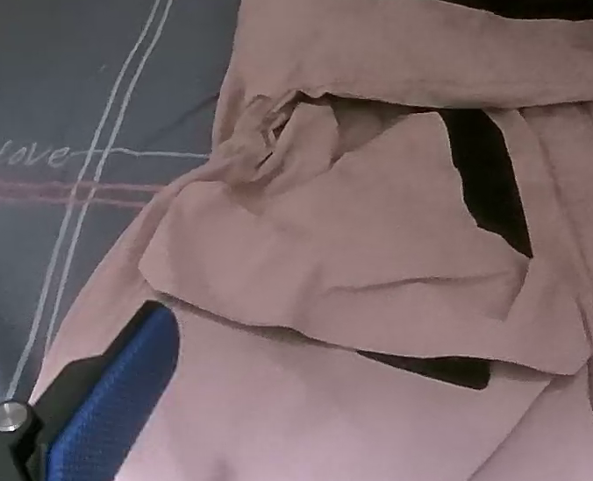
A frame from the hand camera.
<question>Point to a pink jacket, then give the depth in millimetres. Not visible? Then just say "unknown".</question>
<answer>(397,260), 230 mm</answer>
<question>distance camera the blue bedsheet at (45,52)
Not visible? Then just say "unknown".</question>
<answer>Around 443 mm.</answer>
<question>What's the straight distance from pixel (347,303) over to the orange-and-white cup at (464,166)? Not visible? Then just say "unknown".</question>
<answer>unknown</answer>
